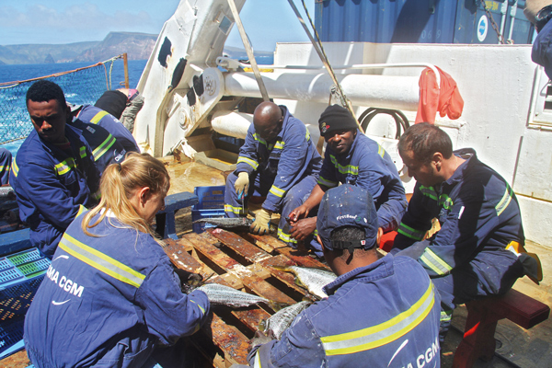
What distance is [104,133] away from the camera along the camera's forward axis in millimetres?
3062

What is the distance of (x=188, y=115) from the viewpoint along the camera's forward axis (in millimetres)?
6266

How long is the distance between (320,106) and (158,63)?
318cm

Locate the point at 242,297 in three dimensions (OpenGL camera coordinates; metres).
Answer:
(-0.20, -0.66, -2.11)

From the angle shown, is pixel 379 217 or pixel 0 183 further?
pixel 0 183

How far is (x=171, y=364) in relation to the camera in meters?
1.80

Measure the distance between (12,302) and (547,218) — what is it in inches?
182

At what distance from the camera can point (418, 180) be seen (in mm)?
2303

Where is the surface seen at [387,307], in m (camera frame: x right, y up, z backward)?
(0.35, -0.38, -1.12)

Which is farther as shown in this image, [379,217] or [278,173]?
[278,173]

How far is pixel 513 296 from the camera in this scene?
1956 millimetres

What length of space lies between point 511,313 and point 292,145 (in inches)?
89.6

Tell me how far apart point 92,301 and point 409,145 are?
178 cm

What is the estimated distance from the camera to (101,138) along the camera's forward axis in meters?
3.02

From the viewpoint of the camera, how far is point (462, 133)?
4.17 m

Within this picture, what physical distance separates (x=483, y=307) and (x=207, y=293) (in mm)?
1540

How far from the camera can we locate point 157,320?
1.56m

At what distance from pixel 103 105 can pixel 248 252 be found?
2.61 meters

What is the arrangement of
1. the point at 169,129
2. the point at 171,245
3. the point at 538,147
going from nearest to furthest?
the point at 171,245
the point at 538,147
the point at 169,129

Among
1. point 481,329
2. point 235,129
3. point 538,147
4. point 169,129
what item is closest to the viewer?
point 481,329

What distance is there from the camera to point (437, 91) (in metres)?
3.63

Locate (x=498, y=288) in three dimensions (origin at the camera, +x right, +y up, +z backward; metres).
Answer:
(1.16, -0.54, -1.89)

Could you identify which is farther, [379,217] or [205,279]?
[379,217]
